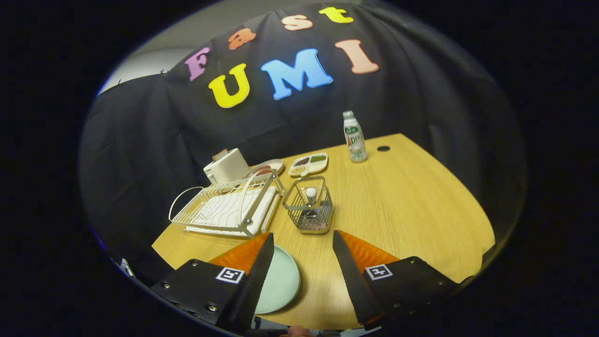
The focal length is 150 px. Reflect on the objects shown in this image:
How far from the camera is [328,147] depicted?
0.816 meters

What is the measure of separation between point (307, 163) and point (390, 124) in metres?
0.518

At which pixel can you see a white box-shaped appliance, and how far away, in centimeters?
(227,166), 63.5 centimeters

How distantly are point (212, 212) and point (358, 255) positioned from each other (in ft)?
1.897

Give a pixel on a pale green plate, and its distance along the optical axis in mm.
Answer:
[281, 281], 204 mm

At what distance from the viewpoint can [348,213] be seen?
1.062ft

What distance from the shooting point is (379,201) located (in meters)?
0.322

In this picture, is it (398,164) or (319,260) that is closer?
(319,260)

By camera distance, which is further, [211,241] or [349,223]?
[211,241]

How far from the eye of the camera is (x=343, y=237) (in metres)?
0.125

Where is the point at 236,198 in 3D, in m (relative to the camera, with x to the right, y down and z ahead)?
(-0.264, 0.105, 0.551)

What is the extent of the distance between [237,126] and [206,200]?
521 mm

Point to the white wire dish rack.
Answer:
(224,208)

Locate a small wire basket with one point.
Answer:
[310,206]

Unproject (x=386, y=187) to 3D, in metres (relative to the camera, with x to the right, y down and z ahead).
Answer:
(0.213, 0.039, 0.352)

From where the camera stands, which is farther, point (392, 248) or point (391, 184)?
point (391, 184)

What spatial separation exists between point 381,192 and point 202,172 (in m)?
1.184

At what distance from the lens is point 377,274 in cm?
6.1

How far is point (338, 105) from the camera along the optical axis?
689 mm

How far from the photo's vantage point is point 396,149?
516mm

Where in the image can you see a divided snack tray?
(308,164)

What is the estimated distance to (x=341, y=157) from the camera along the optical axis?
23.27 inches

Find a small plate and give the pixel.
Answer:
(267, 167)
